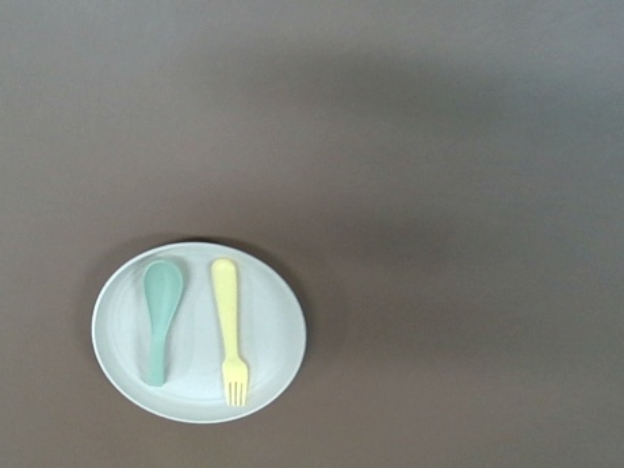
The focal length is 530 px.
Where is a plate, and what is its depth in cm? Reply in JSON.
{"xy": [272, 330], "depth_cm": 50.7}
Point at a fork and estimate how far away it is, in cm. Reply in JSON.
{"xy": [224, 272], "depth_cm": 47.1}
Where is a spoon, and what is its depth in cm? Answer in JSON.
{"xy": [164, 282], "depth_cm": 47.3}
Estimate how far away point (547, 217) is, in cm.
45.5
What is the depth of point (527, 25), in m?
0.38
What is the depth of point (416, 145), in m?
0.42
